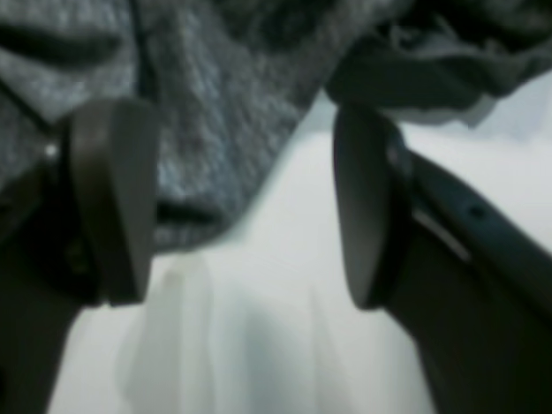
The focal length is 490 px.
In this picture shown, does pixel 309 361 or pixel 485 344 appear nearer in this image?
pixel 485 344

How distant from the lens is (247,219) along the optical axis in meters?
0.171

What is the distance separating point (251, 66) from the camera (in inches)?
6.96

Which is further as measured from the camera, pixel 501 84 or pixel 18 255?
pixel 501 84

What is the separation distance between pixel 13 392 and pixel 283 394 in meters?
0.106

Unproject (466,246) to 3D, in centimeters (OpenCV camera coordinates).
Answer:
(2.7, 0.6, 7.3)

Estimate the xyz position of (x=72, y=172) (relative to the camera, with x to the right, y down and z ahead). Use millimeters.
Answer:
(-34, -6, 78)

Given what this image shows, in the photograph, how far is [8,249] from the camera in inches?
2.73

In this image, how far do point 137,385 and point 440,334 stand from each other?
0.108 meters

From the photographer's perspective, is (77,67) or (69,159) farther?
(77,67)

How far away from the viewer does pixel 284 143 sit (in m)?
0.181

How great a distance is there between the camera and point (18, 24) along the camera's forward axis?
5.94 inches

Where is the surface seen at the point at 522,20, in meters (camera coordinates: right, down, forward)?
(0.099, -0.075, 0.196)

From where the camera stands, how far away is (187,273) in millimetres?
163

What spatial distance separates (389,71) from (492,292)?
0.133 meters

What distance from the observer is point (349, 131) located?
0.103m

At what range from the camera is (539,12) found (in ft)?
0.646

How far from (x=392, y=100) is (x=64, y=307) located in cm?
14.5

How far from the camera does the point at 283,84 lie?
7.10 inches

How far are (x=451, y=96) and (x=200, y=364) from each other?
5.28 inches

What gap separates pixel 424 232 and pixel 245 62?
11.6cm
